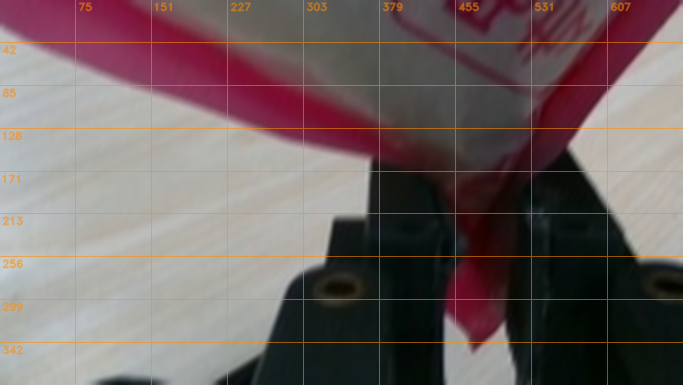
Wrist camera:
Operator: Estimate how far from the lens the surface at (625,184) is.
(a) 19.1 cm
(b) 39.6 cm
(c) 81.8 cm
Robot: a
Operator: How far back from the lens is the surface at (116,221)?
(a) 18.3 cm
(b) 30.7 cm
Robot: a
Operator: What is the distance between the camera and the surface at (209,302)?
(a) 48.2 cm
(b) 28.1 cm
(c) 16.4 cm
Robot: c
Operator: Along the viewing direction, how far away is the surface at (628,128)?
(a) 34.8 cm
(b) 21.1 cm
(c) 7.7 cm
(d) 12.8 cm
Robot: b
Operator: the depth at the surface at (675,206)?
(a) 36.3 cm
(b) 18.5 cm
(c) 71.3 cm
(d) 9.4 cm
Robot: b
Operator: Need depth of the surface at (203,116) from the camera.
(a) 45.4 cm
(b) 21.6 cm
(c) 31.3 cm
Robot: b
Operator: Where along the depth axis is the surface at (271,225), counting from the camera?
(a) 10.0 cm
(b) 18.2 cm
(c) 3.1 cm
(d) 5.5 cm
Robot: b
